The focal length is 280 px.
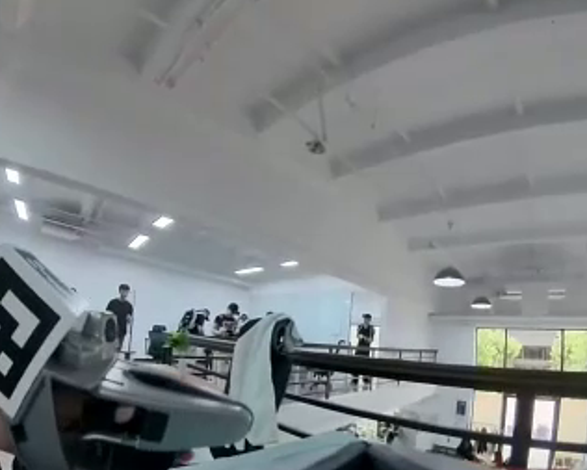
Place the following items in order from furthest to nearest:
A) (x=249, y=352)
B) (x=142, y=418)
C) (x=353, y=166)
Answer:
1. (x=353, y=166)
2. (x=249, y=352)
3. (x=142, y=418)

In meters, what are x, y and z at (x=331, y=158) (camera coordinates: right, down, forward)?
(0.550, -1.180, 4.410)

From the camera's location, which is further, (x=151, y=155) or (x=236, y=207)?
(x=236, y=207)

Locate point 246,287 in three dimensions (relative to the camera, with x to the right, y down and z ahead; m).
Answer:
(-1.210, 1.269, 7.177)

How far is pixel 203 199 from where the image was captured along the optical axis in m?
3.47

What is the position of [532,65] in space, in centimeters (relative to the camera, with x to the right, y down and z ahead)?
(218.8, -189.7, 211.1)

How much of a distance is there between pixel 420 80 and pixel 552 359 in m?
6.10

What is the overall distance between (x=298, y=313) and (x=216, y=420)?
610.4cm

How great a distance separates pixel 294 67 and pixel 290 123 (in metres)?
0.83

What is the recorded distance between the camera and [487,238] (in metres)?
4.77

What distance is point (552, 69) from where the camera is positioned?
2024 mm

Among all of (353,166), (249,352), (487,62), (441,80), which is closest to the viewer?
(249,352)

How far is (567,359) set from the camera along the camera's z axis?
3.76 meters

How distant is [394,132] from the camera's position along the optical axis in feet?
12.02

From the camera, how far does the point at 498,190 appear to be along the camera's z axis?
3867mm

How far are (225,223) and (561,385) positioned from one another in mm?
3559

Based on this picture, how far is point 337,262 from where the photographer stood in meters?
4.69

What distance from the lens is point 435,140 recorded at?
3.40 m

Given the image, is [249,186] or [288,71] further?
[249,186]

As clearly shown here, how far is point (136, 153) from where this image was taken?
9.862ft

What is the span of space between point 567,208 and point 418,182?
268.5 centimetres

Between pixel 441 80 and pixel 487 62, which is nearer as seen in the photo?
pixel 487 62

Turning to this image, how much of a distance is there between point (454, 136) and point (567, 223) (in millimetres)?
3126
